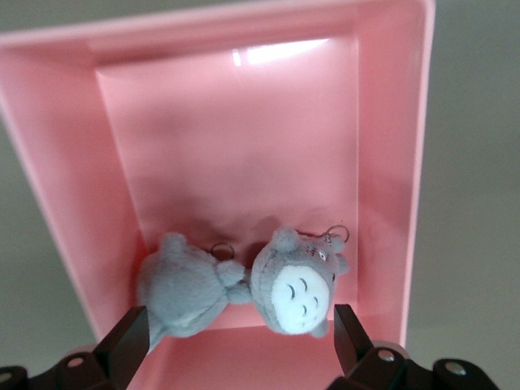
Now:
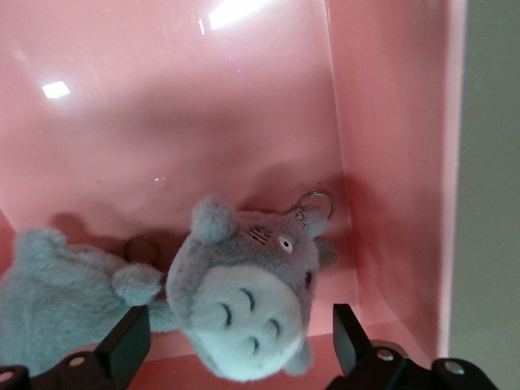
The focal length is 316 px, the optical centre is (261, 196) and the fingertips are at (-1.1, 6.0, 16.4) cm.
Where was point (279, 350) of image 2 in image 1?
[315, 317]
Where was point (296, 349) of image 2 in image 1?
[322, 319]
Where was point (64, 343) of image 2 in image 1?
[192, 302]
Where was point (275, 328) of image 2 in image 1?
[315, 302]
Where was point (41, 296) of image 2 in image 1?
[179, 273]
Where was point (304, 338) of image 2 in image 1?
[327, 313]
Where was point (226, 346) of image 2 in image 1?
[289, 310]
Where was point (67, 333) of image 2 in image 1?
[194, 296]
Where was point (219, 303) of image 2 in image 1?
[289, 286]
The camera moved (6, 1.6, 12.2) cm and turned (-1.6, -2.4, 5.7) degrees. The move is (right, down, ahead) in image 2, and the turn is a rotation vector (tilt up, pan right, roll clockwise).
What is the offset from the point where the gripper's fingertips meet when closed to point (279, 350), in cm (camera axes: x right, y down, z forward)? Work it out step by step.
Match in image 1: (315, 317)
Lens distortion: small
Corrected for the turn = (315, 317) rotated by (1.6, 2.4, -5.7) degrees = (339, 301)
Shift in x = 339 - 279 = 60 px
Pixels from centre = 339 - 261 = 78 px
Depth = (focal length * move right - pixels from centre * move ahead) / shift = (316 * 6 - 78 * 12.2) / 60 = (1896 - 951.6) / 60 = 944.4 / 60 = 15.7 cm
Right of the camera = (x - centre x) * depth / focal length = (279 - 261) * 15.7 / 316 = 0.9 cm
Down from the camera = (y - centre y) * depth / focal length = (350 - 196) * 15.7 / 316 = 7.7 cm
From the fingertips = (right, down, depth) - fingertips = (0.9, 7.7, 15.7) - (-1.1, 6.0, 16.4) = (2.0, 1.7, -0.7) cm
Would closing now pinch that exact spot? maybe
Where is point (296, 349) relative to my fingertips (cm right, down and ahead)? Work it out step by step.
Match in image 1: (322, 319)
Lens distortion: small
Corrected for the turn = (322, 319) rotated by (1.6, 2.4, -5.7) degrees = (347, 303)
Shift in x = 347 - 296 = 51 px
Pixels from centre = 347 - 261 = 86 px
Depth = (focal length * move right - pixels from centre * move ahead) / shift = (316 * 6 - 86 * 12.2) / 51 = (1896 - 1049.2) / 51 = 846.8 / 51 = 16.6 cm
Right of the camera = (x - centre x) * depth / focal length = (296 - 261) * 16.6 / 316 = 1.8 cm
Down from the camera = (y - centre y) * depth / focal length = (349 - 196) * 16.6 / 316 = 8.0 cm
From the fingertips = (right, down, depth) - fingertips = (1.8, 8.0, 16.6) - (-1.1, 6.0, 16.4) = (2.9, 2.0, 0.2) cm
Would closing now pinch that exact spot? no
